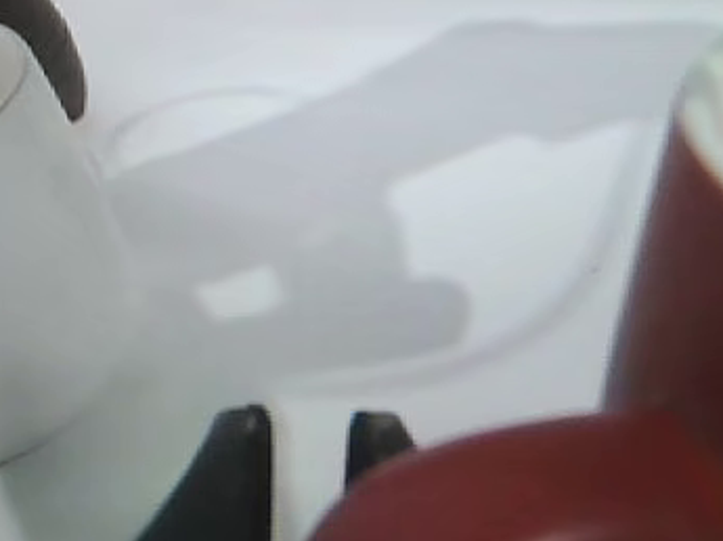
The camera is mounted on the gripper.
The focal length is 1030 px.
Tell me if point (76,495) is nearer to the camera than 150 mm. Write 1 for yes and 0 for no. 0
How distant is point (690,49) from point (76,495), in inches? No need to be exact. 10 in.
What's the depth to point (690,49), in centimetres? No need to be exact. 36 cm.
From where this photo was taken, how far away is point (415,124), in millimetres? 353 mm.
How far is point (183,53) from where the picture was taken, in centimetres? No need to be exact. 42 cm.
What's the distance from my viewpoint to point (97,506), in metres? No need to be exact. 0.25 m.
